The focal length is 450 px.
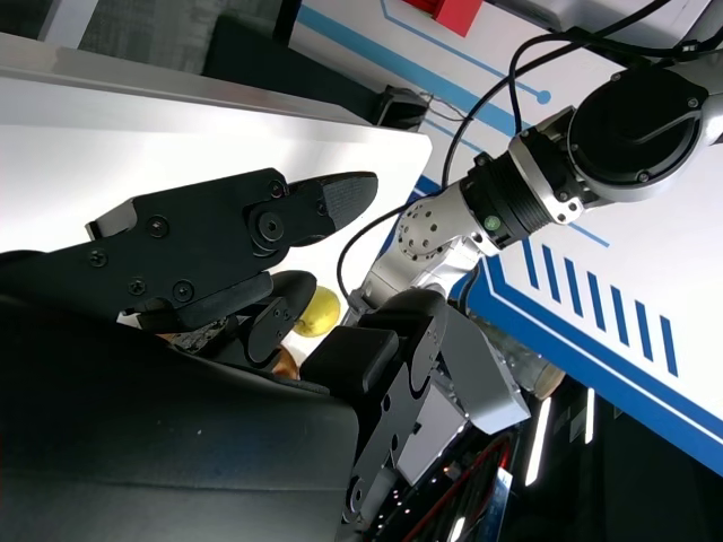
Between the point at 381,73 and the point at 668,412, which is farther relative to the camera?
the point at 381,73

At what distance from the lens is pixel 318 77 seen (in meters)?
1.043

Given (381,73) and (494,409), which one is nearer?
(494,409)

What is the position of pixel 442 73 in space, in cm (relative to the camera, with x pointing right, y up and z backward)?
(18.9, 48.8, -107.9)

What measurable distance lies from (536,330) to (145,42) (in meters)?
1.113

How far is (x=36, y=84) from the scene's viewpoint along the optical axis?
17.1 cm

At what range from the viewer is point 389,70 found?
114.0cm

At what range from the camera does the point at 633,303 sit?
0.912m

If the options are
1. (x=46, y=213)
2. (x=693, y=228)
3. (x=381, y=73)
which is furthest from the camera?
(x=381, y=73)

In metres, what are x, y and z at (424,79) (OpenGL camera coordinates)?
(0.148, 0.484, -1.104)

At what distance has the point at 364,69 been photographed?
1.171m

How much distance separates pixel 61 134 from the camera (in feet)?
0.628

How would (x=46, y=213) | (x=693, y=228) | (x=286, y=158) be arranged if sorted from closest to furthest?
(x=46, y=213) < (x=286, y=158) < (x=693, y=228)

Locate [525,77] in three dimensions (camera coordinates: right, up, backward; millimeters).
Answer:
(358, 437, -982)

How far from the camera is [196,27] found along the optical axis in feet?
3.579

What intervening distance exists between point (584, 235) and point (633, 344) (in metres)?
0.249

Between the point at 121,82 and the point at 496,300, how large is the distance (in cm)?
97.9

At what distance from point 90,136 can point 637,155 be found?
0.961 feet

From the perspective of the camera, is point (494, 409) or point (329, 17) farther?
point (329, 17)

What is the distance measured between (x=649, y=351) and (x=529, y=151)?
0.799 m

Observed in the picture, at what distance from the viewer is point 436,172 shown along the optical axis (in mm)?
1138

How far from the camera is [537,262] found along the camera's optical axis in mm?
1012

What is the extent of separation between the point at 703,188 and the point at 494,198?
74.2 cm
